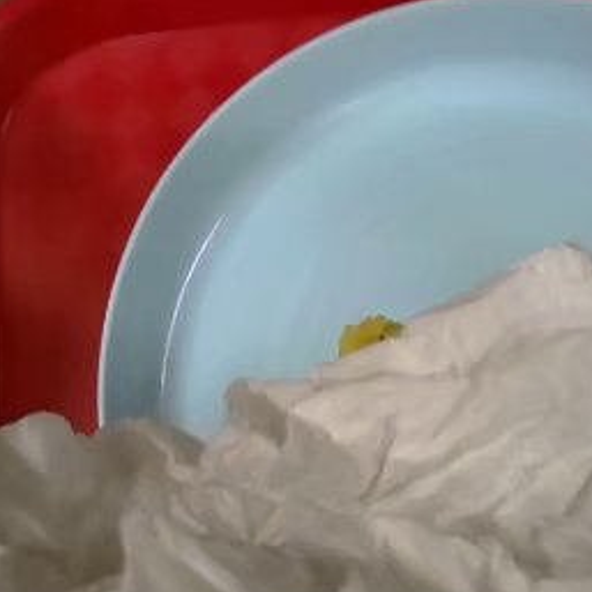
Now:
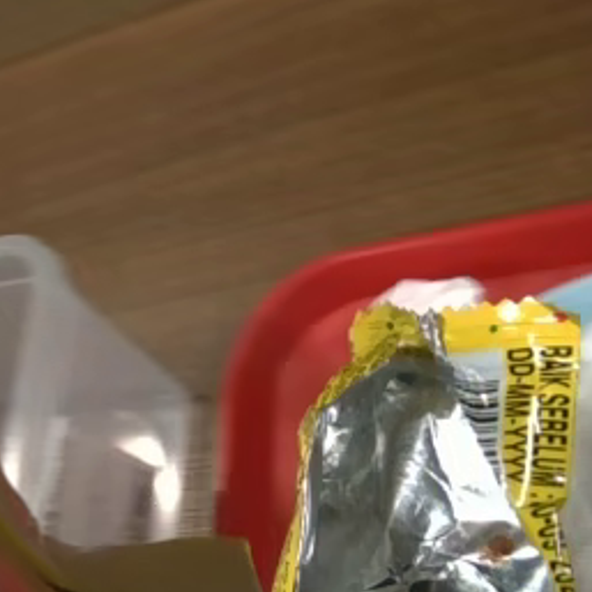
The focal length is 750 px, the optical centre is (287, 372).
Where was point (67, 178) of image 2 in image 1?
out of view
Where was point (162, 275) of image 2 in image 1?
out of view
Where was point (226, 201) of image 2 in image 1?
out of view
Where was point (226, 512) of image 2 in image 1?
out of view
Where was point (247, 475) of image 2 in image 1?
out of view
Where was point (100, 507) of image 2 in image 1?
out of view
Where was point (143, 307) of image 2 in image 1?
out of view
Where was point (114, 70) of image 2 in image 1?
out of view
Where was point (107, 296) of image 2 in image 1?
out of view
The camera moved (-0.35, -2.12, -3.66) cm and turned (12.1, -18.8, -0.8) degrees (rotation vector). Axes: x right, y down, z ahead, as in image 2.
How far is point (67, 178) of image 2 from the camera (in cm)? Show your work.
Same point in image 1: out of view, so can't triangulate
Estimated depth ≈ 36.4 cm
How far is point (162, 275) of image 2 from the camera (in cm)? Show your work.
Same point in image 1: out of view, so can't triangulate
Estimated depth ≈ 31.4 cm
